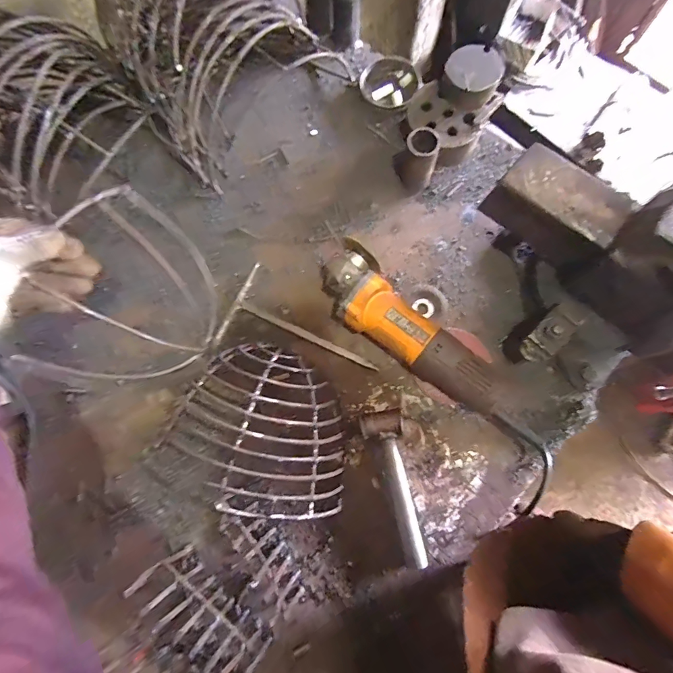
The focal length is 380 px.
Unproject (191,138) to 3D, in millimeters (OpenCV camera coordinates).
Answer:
(-185, -252, 485)

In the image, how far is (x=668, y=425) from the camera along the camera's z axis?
120.5 cm

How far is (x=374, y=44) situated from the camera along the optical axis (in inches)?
44.51

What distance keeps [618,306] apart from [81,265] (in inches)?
22.66

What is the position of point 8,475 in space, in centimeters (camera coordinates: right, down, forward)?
(-24.0, 10.1, 27.9)

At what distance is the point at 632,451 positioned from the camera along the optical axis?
1.246m

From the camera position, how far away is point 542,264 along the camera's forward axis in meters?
0.468

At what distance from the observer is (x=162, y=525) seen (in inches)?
18.10

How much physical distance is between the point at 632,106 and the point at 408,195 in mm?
925

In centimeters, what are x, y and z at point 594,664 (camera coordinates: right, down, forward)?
(11.4, 14.5, 16.9)

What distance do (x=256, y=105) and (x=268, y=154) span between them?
7.6 cm

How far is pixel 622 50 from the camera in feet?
4.652

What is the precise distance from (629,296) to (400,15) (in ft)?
3.838

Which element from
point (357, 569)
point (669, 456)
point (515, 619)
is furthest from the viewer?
point (669, 456)

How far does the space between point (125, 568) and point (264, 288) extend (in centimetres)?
37.8

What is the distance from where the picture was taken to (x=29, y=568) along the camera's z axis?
0.846 ft

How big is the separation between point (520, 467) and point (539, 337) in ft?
0.528

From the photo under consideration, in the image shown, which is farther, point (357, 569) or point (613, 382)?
point (613, 382)

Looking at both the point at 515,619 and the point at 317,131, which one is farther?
the point at 317,131

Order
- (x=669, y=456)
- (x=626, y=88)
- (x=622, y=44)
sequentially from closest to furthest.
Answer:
(x=626, y=88) → (x=669, y=456) → (x=622, y=44)

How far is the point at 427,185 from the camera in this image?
553 mm

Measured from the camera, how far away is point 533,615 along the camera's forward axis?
0.242 meters

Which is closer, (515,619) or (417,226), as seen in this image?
(515,619)
